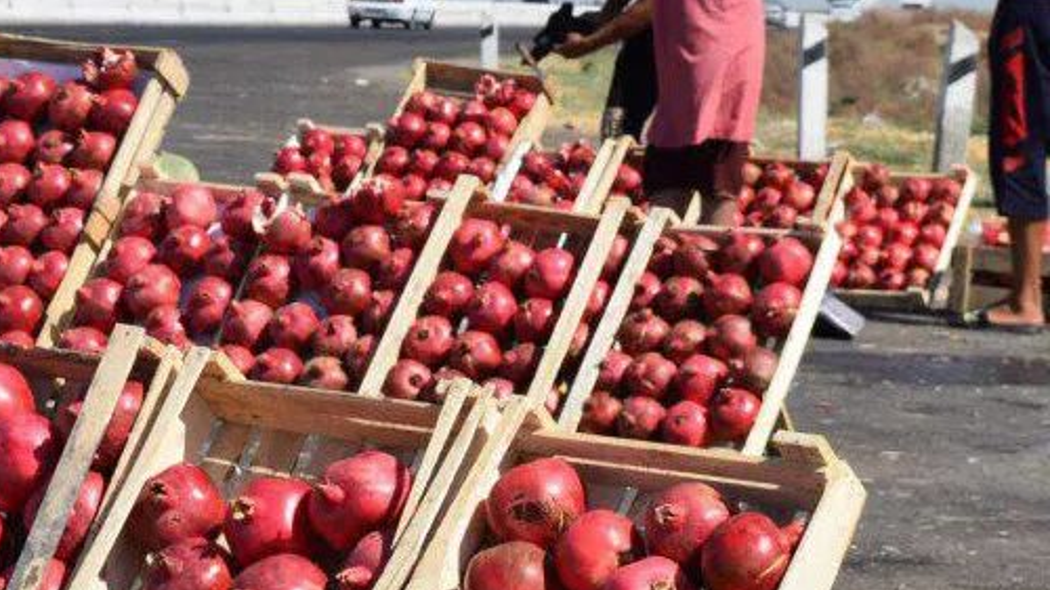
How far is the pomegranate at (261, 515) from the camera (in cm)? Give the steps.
Edges: (257, 477), (257, 562)
Physical span ≈ 16.5 cm
Span in pixels = 562 − 477 = 85 px
Focal length ≈ 2680 px
Distance = focal length × physical span / span in pixels = 2680 × 16.5 / 85 = 520.2 cm
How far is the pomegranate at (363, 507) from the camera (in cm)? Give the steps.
Edges: (309, 527), (404, 465)
Physical span ≈ 21.9 cm
Span in pixels = √((404 − 309)² + (527 − 465)²) = 113 px
Distance = focal length × physical span / span in pixels = 2680 × 21.9 / 113 = 519.4 cm
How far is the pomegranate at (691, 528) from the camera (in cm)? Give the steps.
Edges: (709, 485), (655, 555)
Physical span ≈ 16.2 cm
Span in pixels = √((709 − 655)² + (555 − 485)²) = 88 px
Distance = focal length × physical span / span in pixels = 2680 × 16.2 / 88 = 493.4 cm
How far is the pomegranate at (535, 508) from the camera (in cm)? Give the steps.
Edges: (485, 503), (586, 503)
Physical span ≈ 18.8 cm
Span in pixels = 586 − 485 = 101 px
Distance = focal length × physical span / span in pixels = 2680 × 18.8 / 101 = 498.9 cm
